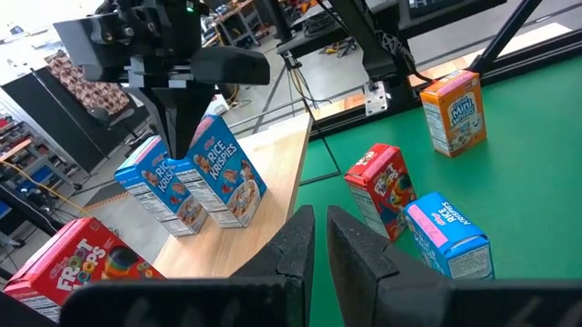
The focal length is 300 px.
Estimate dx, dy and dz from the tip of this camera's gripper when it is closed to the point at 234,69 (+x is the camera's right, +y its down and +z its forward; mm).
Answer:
(-54, -91, 110)

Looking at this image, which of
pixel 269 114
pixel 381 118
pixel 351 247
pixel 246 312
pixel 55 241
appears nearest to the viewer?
pixel 246 312

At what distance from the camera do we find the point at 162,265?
14.79 inches

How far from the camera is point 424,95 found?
46.2cm

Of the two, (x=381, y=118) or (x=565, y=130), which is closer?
(x=565, y=130)

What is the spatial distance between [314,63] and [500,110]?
152.44 inches

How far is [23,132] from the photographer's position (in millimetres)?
4198

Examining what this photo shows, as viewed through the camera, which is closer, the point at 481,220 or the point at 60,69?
the point at 481,220

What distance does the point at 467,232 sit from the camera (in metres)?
0.251

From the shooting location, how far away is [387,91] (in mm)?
671

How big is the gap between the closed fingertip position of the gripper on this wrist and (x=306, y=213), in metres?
0.015

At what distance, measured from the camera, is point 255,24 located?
18.350 ft

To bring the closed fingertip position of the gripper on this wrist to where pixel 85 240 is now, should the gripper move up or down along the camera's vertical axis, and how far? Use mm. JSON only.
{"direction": "down", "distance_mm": 49}

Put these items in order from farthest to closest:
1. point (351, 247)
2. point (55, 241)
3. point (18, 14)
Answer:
point (18, 14), point (55, 241), point (351, 247)

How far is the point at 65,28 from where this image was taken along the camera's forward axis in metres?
0.202

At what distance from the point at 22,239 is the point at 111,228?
160.1 cm

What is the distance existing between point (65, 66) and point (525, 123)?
18.336ft

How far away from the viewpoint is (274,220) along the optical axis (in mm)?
347

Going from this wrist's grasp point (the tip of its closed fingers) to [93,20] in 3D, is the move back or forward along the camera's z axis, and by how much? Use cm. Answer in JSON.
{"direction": "forward", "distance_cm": 8.3}

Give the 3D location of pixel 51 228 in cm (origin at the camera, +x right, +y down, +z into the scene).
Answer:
(-229.5, 58.9, 275.9)

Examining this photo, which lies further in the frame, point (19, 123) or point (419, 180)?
point (19, 123)

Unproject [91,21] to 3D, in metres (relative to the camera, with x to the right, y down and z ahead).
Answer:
(-0.134, -0.096, 0.193)

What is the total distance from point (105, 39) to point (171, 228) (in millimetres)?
266

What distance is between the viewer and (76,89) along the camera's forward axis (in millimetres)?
4426

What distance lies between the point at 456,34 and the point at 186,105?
11.164 ft

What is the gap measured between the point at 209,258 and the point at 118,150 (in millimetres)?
5491

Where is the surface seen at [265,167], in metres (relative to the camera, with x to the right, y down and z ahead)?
(-0.042, 0.002, 0.450)
